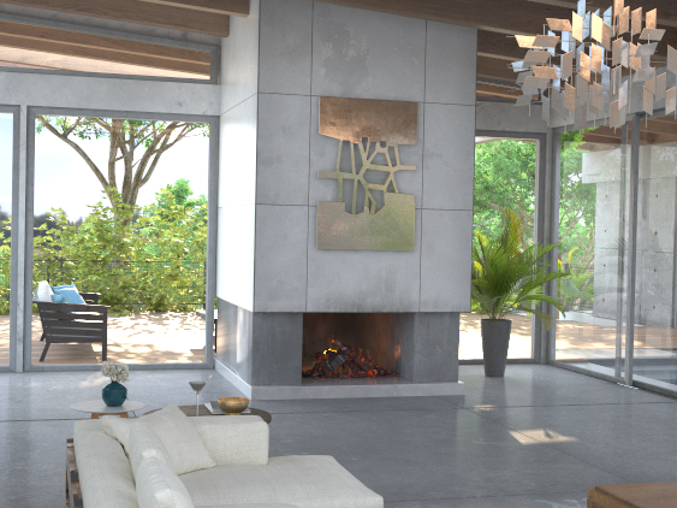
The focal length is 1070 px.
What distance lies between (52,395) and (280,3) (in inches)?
156

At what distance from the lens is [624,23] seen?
407cm

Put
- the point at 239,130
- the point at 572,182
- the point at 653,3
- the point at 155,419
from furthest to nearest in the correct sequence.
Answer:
the point at 572,182 → the point at 239,130 → the point at 653,3 → the point at 155,419

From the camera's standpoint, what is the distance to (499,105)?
12.1 m

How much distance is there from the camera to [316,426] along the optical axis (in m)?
8.15

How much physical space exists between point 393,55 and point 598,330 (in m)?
3.81

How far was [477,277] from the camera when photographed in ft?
37.7

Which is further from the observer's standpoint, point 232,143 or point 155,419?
point 232,143

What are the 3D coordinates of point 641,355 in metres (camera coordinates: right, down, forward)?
(3.03, 1.01, 10.57)

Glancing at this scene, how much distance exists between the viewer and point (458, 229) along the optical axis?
9.82 meters

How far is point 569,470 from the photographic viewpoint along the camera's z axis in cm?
681

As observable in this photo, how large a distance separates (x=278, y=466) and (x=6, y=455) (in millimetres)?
2441

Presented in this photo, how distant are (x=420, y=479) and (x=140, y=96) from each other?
6056 millimetres

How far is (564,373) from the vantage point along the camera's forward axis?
11.5 meters

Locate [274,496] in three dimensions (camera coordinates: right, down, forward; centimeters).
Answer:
(-29, 110, 485)

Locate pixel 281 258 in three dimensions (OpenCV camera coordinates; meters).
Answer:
(-0.49, 0.04, 9.38)

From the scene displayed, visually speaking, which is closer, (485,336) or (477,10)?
(477,10)

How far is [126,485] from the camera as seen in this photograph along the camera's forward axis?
406 cm

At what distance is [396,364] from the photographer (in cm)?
1036

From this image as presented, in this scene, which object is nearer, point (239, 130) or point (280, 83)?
point (280, 83)

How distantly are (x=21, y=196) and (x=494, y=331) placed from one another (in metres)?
5.02

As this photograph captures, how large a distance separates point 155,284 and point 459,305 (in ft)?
11.0

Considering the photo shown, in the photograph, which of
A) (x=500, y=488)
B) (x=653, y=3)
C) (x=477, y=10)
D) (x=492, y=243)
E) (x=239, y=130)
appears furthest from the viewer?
(x=492, y=243)
